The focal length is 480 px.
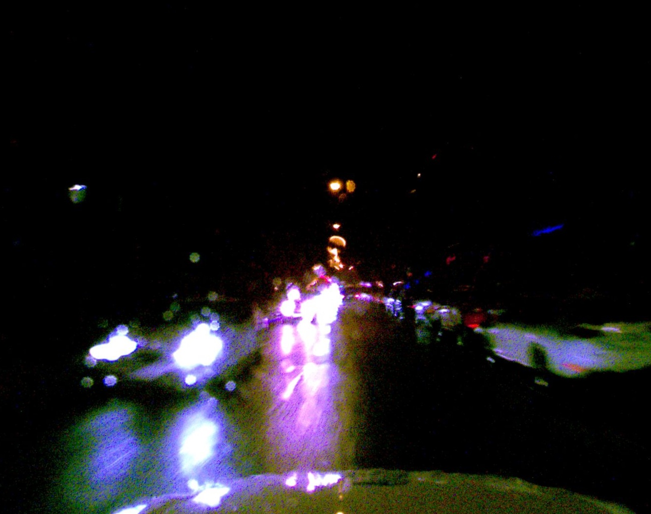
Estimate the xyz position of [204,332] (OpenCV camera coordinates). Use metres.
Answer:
(-2.01, 1.25, 8.14)

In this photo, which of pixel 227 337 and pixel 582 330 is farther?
pixel 227 337

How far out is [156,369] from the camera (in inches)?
302

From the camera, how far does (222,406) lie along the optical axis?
255 inches

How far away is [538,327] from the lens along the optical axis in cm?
725

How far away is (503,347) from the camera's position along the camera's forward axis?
8.88 meters

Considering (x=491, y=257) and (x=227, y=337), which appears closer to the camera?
(x=227, y=337)

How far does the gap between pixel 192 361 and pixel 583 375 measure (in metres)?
5.82

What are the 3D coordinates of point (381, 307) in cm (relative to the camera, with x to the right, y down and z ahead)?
(457, 410, 3918)

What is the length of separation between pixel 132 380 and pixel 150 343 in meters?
0.61

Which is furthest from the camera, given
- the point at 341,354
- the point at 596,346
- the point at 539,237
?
the point at 539,237

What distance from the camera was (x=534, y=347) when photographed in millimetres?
7308

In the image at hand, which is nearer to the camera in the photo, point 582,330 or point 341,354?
point 582,330

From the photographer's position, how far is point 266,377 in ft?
28.1

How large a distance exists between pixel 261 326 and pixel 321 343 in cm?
350

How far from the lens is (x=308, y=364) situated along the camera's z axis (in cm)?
998

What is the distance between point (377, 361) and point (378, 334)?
6530mm

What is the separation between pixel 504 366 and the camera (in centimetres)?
903

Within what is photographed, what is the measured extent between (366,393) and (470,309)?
20.3ft

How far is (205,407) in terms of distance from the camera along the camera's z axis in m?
7.78

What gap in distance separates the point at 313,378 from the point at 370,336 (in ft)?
24.7

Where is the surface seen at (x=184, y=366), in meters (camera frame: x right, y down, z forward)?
(-2.22, 1.71, 7.72)

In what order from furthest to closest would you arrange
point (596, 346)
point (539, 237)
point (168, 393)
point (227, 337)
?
point (539, 237)
point (227, 337)
point (168, 393)
point (596, 346)
